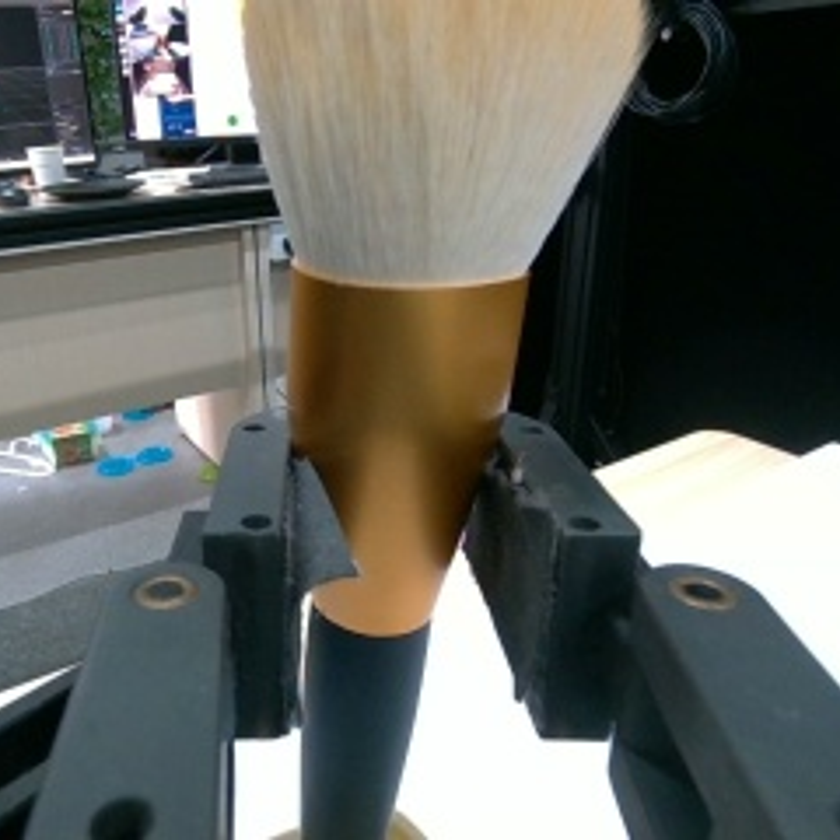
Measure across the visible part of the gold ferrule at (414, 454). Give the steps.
Real span ≈ 2.4 cm
Edges: (295, 449), (484, 458)
Span in pixels = sqrt((484 - 295)^2 + (458 - 449)^2) = 189 px
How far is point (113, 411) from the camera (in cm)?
156.3
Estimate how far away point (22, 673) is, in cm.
131.7
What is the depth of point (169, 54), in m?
1.640
